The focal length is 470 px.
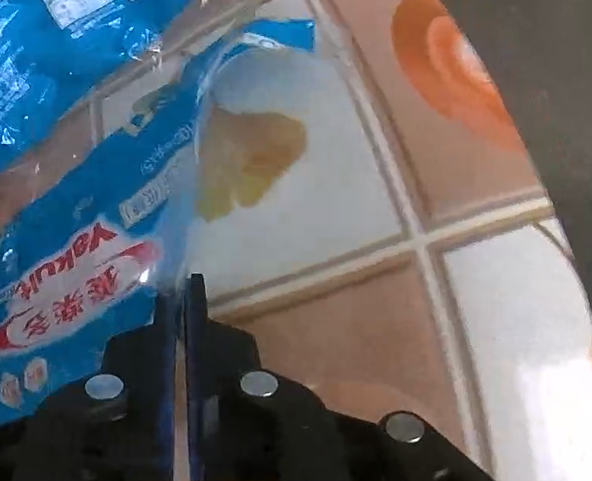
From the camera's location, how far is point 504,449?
0.321 feet

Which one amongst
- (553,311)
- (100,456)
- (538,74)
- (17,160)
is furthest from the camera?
(538,74)

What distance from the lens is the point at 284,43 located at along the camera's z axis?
0.137m

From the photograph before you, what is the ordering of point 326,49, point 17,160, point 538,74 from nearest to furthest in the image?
point 326,49 < point 17,160 < point 538,74

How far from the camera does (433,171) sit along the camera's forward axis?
0.394ft

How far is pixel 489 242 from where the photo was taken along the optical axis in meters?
0.114

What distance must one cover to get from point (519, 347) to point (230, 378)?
71 millimetres

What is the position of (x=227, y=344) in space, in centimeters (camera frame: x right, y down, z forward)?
(-1.3, 2.2, 9.5)

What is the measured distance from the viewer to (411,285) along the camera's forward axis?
0.113 meters

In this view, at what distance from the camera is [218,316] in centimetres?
12.8

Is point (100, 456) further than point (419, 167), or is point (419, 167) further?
point (419, 167)

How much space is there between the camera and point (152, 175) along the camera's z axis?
5.65 inches

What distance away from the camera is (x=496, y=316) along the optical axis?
0.108 m

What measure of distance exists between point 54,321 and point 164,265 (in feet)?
0.157

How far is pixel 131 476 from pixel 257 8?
146 millimetres

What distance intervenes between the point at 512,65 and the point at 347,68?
0.571m

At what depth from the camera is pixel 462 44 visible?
13.8cm

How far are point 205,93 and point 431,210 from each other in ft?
0.261

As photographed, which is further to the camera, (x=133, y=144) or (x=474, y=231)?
(x=133, y=144)

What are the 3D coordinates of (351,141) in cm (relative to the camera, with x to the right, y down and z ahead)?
(1.6, -2.7, 12.7)

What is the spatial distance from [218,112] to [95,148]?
2.01 inches

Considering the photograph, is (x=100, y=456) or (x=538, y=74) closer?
(x=100, y=456)

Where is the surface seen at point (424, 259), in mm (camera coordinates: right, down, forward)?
(32, 5, 114)
